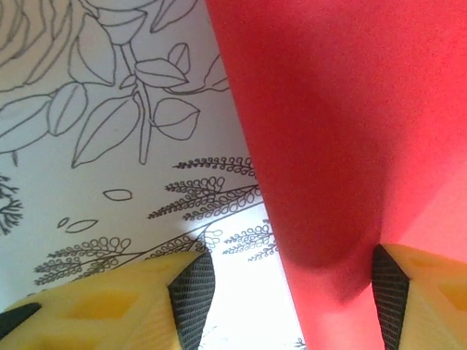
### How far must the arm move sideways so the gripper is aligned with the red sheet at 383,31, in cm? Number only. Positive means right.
2.0

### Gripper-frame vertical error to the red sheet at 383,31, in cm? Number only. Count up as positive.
5.7

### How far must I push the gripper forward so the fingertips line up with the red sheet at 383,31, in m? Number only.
0.010

